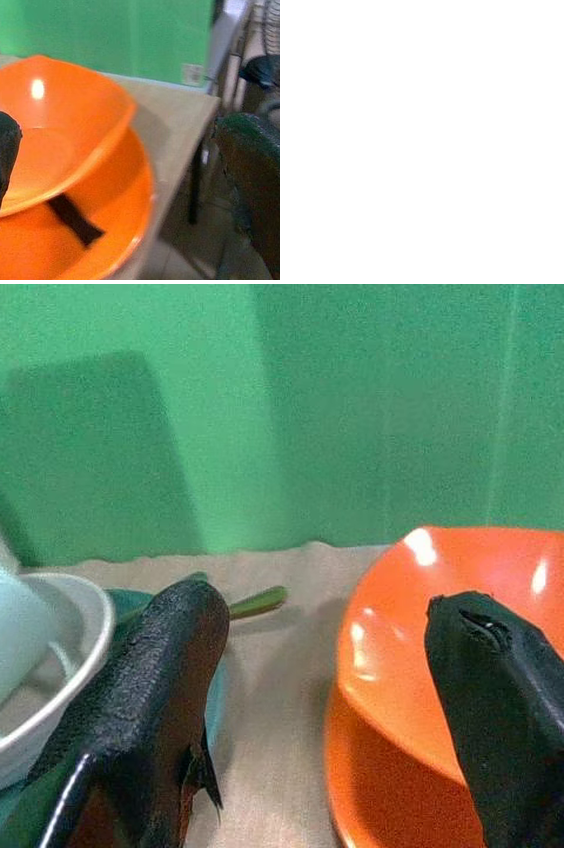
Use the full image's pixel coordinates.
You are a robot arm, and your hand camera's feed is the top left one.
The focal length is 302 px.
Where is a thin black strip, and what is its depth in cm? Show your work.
Position in the image: (74, 219)
Opposite edges: (66, 226), (81, 212)
Size in the image = sqrt((81 - 66)^2 + (226 - 212)^2) = 21 px
True size ≈ 1.5 cm
Distance from the camera = focal length * true size / size in the image = 302 * 1.5 / 21 = 21.6 cm
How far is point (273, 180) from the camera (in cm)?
7.0
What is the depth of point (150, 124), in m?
0.320
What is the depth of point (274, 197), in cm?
7.0
